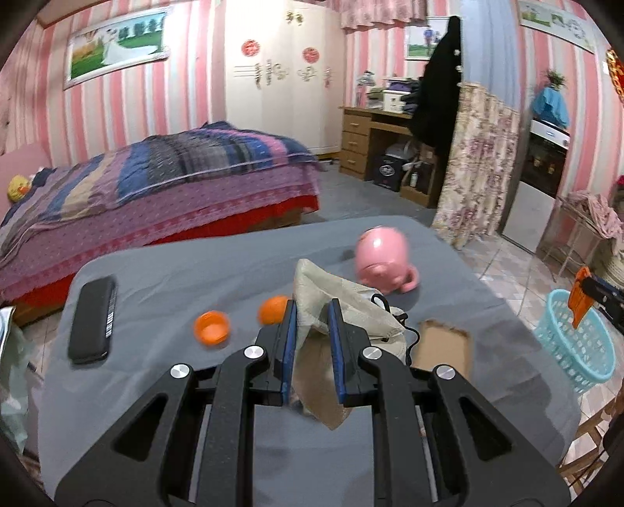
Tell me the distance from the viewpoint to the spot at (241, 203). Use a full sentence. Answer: The spot at (241, 203) lies at roughly 1.132 m from the camera.
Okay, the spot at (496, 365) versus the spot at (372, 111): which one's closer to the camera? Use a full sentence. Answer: Of the spot at (496, 365) and the spot at (372, 111), the one in front from the camera's view is the spot at (496, 365).
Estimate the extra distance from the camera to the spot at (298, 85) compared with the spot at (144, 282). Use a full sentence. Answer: Relative to the camera, the spot at (298, 85) is deeper than the spot at (144, 282) by 2.008 m.
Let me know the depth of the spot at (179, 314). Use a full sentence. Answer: From where the picture was taken, the spot at (179, 314) is about 0.273 m away.
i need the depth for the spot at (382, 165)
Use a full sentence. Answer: Measured from the camera, the spot at (382, 165) is 2.178 m away.
